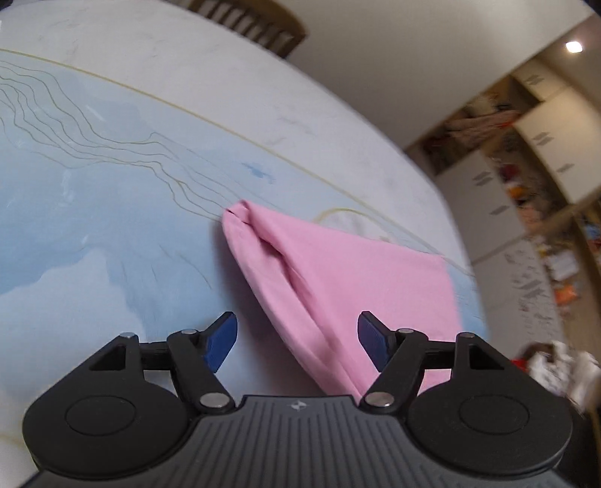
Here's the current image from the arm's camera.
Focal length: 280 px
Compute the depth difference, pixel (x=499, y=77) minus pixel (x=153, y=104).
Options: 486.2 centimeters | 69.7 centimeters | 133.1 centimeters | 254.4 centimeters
69.7 centimeters
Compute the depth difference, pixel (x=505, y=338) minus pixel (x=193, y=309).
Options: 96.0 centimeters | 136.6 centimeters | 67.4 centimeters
136.6 centimeters
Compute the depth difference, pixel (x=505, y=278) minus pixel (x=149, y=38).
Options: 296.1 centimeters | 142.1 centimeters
142.1 centimeters
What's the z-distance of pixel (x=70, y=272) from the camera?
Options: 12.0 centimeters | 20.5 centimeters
12.0 centimeters
